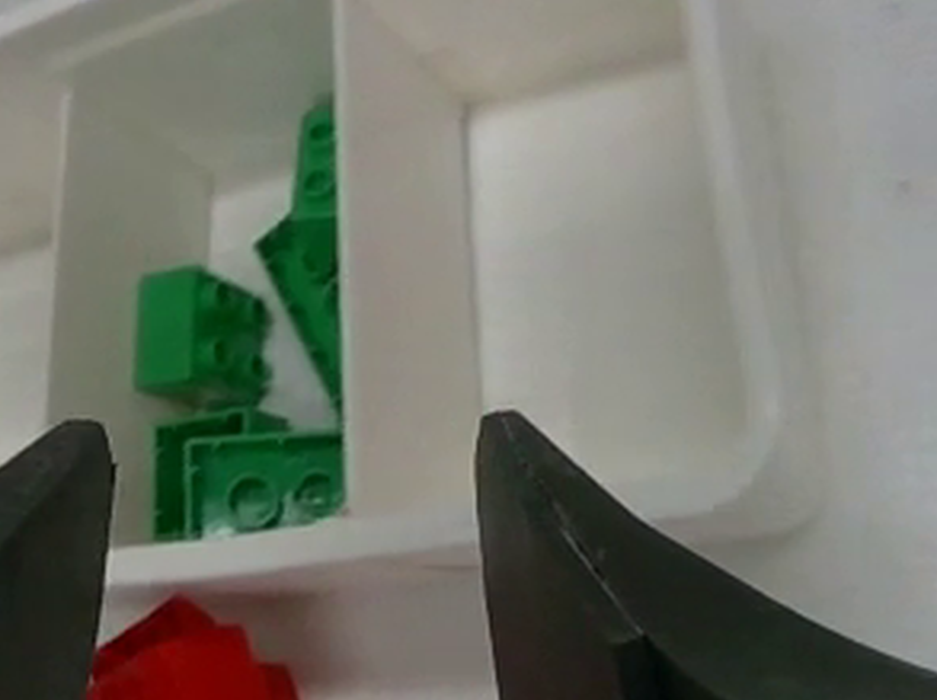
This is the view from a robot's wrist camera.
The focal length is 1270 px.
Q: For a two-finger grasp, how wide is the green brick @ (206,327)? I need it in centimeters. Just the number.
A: 3.4
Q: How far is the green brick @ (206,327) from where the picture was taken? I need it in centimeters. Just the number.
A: 33.0
